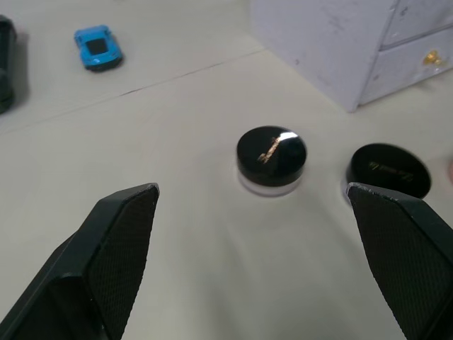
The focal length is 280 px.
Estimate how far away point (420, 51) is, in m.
0.24
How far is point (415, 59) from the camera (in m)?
0.25
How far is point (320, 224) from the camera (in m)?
0.18
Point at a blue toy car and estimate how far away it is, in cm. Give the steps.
Location: (101, 54)
Edges: (80, 53), (115, 42)
Apparent span = √((115 − 80)² + (53 − 42)²) = 37 px
Actual span ≈ 4.3 cm
Distance from the camera = focal length × actual span / apparent span = 280 × 4.3 / 37 = 32.5 cm
